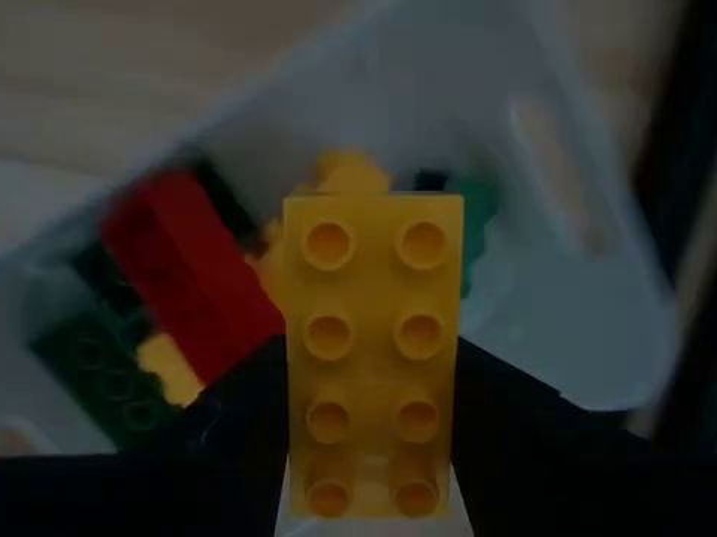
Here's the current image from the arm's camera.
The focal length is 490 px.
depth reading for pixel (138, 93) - 180 millimetres.
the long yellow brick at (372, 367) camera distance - 88 millimetres.
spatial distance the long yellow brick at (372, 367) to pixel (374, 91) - 139 millimetres.
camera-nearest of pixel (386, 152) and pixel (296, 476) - Pixel (296, 476).
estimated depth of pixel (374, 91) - 195 millimetres.
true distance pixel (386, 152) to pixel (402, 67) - 33 millimetres.
